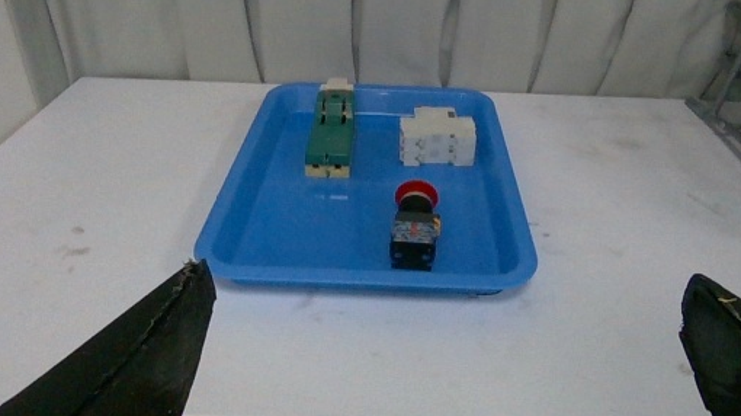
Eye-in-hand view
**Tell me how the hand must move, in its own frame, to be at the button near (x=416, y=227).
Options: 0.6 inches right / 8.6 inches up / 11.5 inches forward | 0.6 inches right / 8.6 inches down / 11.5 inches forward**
0.6 inches right / 8.6 inches down / 11.5 inches forward

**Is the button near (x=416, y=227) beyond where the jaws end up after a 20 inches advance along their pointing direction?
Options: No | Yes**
No

